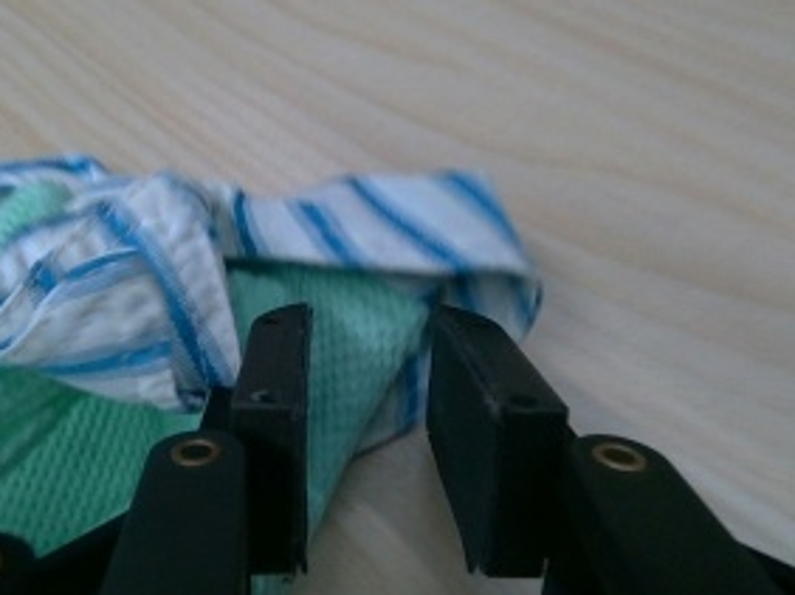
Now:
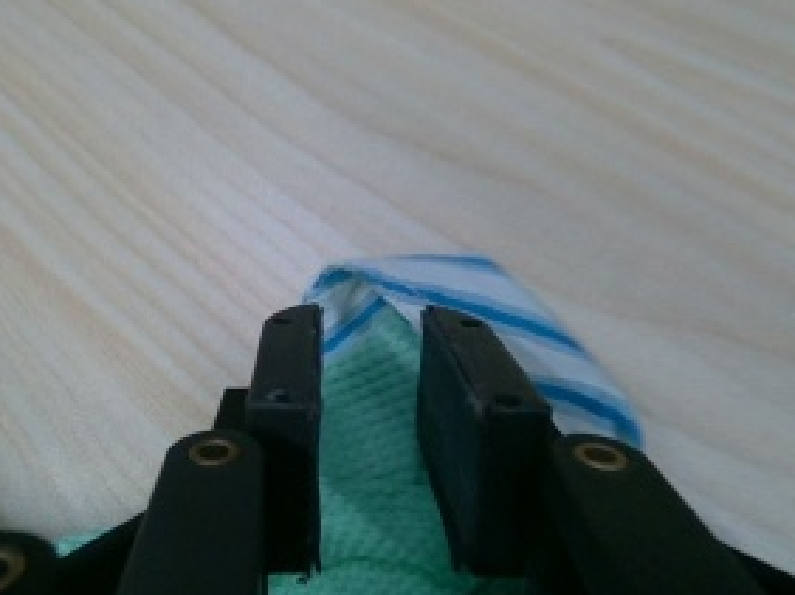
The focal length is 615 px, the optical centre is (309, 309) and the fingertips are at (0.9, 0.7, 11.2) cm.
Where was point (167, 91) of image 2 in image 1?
[160, 11]
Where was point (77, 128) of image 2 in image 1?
[82, 40]
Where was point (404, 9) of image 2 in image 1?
out of view
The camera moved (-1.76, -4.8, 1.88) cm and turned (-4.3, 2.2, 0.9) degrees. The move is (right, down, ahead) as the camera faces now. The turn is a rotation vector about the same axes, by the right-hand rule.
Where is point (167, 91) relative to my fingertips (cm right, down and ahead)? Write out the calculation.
In image 1: (160, 11)
Lens distortion: small
Corrected for the turn = (160, 11) rotated by (4.3, -2.2, -0.9) degrees = (123, -49)
Parallax in y = -49 − 91 = -140 px
Pixels from centre = -49 − 309 = -358 px
Depth = (focal length × move down − pixels from centre × move ahead) ÷ parallax = (615 × (-4.8) − (-358) × 1.88) ÷ (-140) = (-2952 − (-673.04)) ÷ (-140) = -2278.96 ÷ (-140) = 16.3 cm
Right of the camera = (x − centre x) × depth ÷ focal length = (167 − 309) × 16.3 ÷ 615 = -3.8 cm
Down from the camera = (y − centre y) × depth ÷ focal length = (91 − 309) × 16.3 ÷ 615 = -5.8 cm
Offset = (right, down, depth) − fingertips = (-3.8, -5.8, 16.3) − (0.9, 0.7, 11.2) = (-4.7, -6.5, 5.1) cm
If I closed now, would that point be between the fingertips? no
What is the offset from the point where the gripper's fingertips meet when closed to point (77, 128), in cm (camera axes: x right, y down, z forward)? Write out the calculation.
In image 1: (82, 40)
Lens distortion: small
Corrected for the turn = (82, 40) rotated by (4.3, -2.2, -0.9) degrees = (41, -18)
Parallax in y = -18 − 128 = -146 px
Pixels from centre = -18 − 309 = -327 px
Depth = (focal length × move down − pixels from centre × move ahead) ÷ parallax = (615 × (-4.8) − (-327) × 1.88) ÷ (-146) = (-2952 − (-614.76)) ÷ (-146) = -2337.24 ÷ (-146) = 16.0 cm
Right of the camera = (x − centre x) × depth ÷ focal length = (77 − 309) × 16.0 ÷ 615 = -6.0 cm
Down from the camera = (y − centre y) × depth ÷ focal length = (128 − 309) × 16.0 ÷ 615 = -4.7 cm
Offset = (right, down, depth) − fingertips = (-6.0, -4.7, 16.0) − (0.9, 0.7, 11.2) = (-6.9, -5.4, 4.8) cm
If I closed now, would that point be between the fingertips? no
